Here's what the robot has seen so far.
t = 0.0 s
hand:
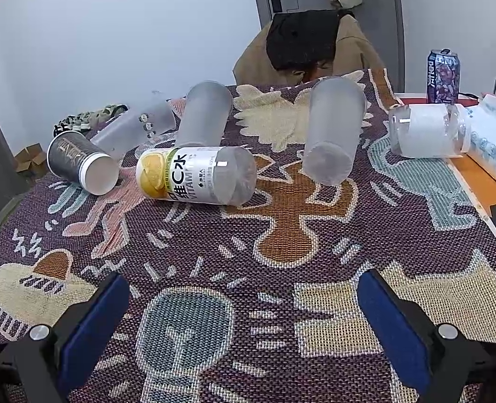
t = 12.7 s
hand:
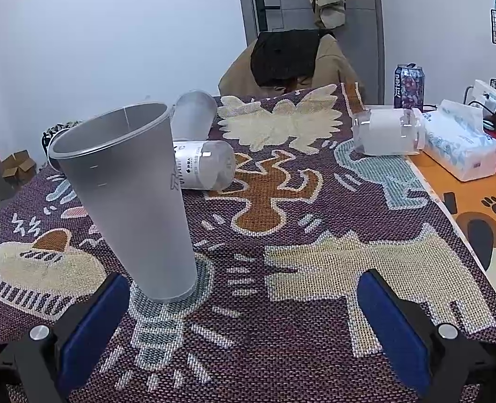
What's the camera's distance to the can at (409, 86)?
Somewhere near 0.466 m.
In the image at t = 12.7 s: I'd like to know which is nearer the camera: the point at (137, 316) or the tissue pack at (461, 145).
I'd say the point at (137, 316).
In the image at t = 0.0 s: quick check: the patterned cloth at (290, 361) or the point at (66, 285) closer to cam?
Looks like the patterned cloth at (290, 361).
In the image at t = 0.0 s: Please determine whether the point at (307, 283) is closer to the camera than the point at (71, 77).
Yes
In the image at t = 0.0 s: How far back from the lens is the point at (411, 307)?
Roughly 0.081 m.
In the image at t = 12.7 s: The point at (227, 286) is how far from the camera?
About 0.241 m.
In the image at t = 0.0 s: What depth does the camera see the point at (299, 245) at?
Maybe 0.257 m.
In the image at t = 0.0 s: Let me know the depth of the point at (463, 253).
The point at (463, 253) sits about 0.199 m away.
